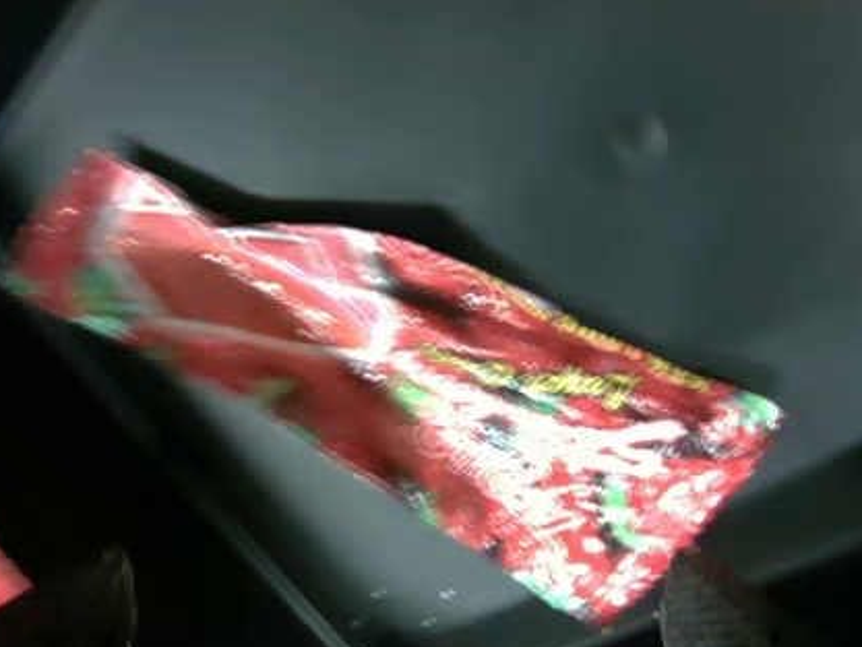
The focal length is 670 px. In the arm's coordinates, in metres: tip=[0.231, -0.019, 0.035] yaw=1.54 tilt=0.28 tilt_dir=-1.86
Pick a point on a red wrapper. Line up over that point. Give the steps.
Red wrapper: pixel (565, 449)
Where the gripper would land: (447, 453)
Gap right in the image ≈ 0.022 m
Gap up in the image ≈ 0.004 m
Image right, in the arm's axes = (cos(yaw), sin(yaw)) = (cos(1.54), sin(1.54)) = (0.031, 1.000)
Image up, in the arm's axes = (-sin(yaw), cos(yaw)) = (-1.000, 0.031)
Move = gap right · image right + gap up · image up = 0.022 · (0.031, 1.000) + 0.004 · (-1.000, 0.031) = (-0.003, 0.022) m
Goal = tip + move = (0.231, -0.019) + (-0.003, 0.022) = (0.228, 0.003) m
Length of the move = √((-0.003)² + 0.022²) = 0.022 m
Lined up to begin with (within 0.02 m)? 0.022 ≥ 0.02, so no
